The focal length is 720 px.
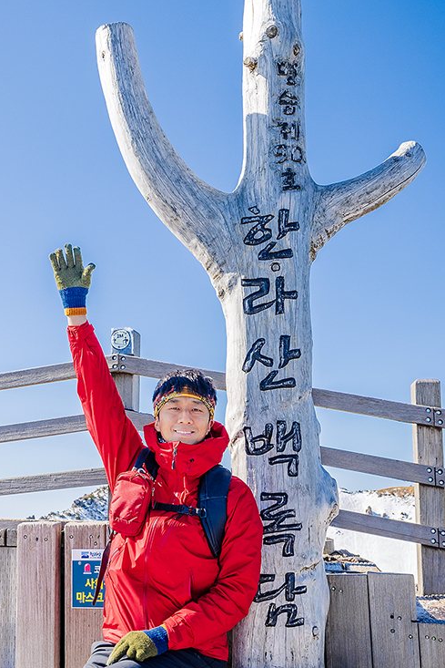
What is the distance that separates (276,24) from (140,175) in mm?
958

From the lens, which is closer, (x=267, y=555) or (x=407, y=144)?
(x=267, y=555)

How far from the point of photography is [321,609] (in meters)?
2.93

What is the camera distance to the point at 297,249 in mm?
3262

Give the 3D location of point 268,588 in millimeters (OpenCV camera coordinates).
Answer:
(187, 1030, 2860)

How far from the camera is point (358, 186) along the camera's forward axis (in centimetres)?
351

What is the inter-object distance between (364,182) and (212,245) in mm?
795

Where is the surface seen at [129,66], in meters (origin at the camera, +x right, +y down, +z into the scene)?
(-0.44, -1.24, 3.43)

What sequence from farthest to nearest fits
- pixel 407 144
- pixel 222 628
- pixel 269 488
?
pixel 407 144 > pixel 269 488 > pixel 222 628

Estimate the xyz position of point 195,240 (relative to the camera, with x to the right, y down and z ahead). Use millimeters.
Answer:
(-132, -424, 3347)

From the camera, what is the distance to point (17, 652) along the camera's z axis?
3.08m

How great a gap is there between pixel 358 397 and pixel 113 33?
10.6 feet

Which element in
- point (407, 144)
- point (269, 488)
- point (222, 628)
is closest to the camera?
point (222, 628)

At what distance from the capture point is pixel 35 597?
10.3 ft

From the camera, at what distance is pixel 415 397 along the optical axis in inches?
224

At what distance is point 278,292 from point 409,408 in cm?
278

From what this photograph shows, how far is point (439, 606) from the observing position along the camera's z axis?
4.30 meters

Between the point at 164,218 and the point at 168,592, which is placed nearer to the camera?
the point at 168,592

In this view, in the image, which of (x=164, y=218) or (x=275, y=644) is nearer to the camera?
(x=275, y=644)

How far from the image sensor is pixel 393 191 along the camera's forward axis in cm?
362

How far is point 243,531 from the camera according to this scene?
267 centimetres

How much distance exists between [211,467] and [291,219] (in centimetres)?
120

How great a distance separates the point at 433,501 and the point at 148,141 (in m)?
3.53
